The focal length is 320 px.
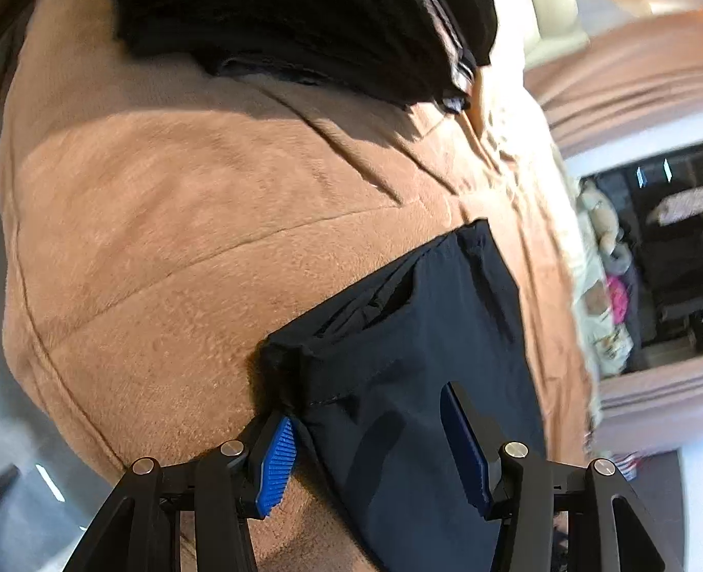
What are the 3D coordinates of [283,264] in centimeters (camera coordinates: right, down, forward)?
(-2.8, -0.9, 12.7)

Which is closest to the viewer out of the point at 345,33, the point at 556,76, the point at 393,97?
the point at 345,33

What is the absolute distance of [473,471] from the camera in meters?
0.067

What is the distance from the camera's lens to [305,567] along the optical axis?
92 mm

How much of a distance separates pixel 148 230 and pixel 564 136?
5.472 ft

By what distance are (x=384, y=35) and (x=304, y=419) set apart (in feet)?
0.597

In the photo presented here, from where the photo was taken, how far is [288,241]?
13.2cm

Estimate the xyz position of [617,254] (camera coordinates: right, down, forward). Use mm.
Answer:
(1471, -204, 1294)

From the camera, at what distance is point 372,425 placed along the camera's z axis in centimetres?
13.0

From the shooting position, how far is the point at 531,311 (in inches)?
17.73

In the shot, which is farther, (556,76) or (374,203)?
(556,76)

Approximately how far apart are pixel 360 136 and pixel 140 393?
19.5cm

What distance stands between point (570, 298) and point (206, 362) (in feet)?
3.435

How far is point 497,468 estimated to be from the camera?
0.207 feet

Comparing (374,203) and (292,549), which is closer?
(292,549)

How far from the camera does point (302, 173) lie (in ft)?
0.484

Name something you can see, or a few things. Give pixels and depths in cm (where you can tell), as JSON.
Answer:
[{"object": "pants", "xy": [420, 359]}, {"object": "blanket", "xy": [189, 232], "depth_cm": 9.9}]

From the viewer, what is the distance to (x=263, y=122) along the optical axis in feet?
0.440
